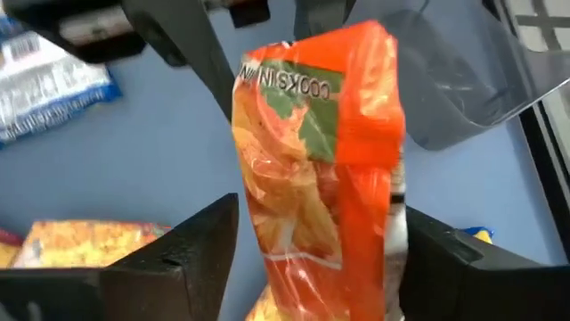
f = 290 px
<question>Looking at this wrist-camera photo, should the end effector go up or down to be pointed right at the orange Maruchan packet seen at (317,119)?</question>
<answer>Up</answer>
